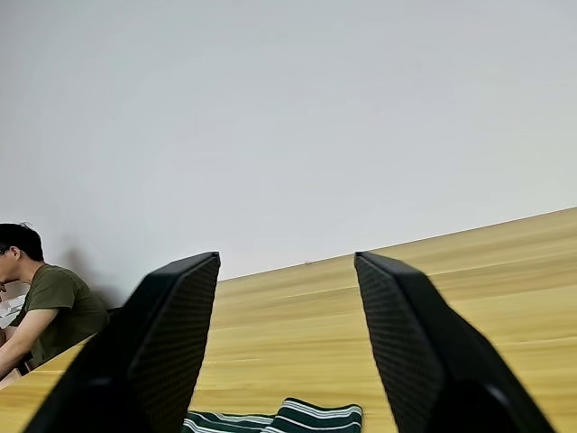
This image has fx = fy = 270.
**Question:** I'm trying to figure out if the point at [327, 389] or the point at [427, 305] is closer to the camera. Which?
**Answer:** the point at [427, 305]

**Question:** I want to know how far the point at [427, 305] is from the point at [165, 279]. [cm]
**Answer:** 6.6 centimeters

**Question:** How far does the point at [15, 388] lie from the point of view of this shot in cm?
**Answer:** 67.8 centimeters

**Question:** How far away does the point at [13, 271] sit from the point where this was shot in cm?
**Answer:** 103.2 centimeters

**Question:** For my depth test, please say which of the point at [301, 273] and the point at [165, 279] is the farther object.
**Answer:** the point at [301, 273]

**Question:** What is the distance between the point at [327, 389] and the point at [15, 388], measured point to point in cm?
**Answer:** 83.5 centimeters

